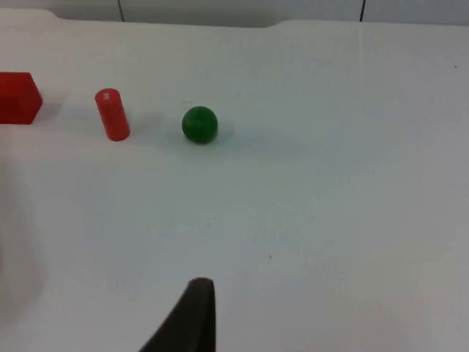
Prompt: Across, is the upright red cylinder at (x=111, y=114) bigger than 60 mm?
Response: no

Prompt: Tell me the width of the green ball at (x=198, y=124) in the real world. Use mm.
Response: 43 mm

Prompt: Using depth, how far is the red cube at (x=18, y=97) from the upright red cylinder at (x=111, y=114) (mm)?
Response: 128 mm

